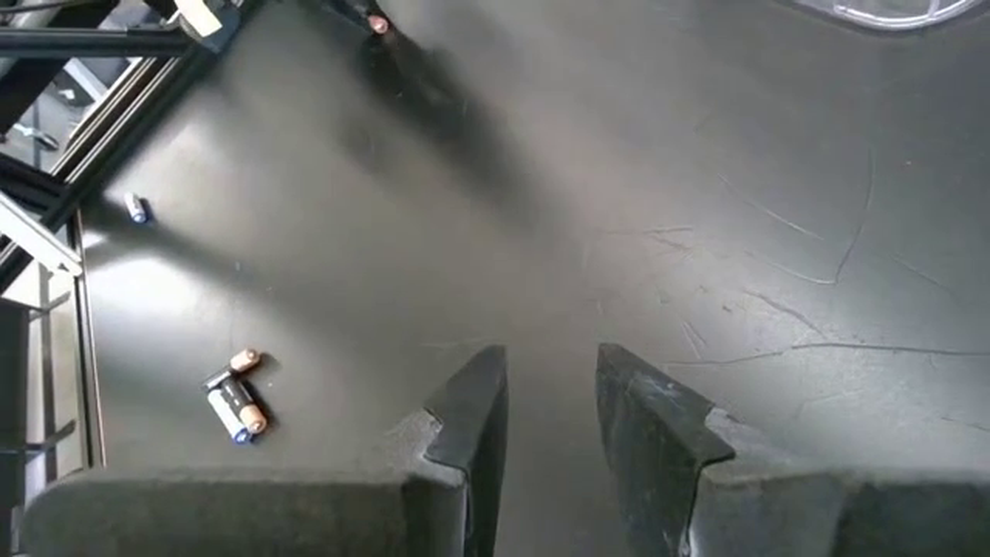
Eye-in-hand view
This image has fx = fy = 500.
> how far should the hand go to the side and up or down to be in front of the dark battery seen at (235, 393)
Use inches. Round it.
7 inches left; 4 inches down.
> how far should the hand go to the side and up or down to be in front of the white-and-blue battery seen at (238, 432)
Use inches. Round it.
6 inches left; 5 inches down.
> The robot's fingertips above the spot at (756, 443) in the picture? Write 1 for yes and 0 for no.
1.
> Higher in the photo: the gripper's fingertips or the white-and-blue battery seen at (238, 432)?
The gripper's fingertips.
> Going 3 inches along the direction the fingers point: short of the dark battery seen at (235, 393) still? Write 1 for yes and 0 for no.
1
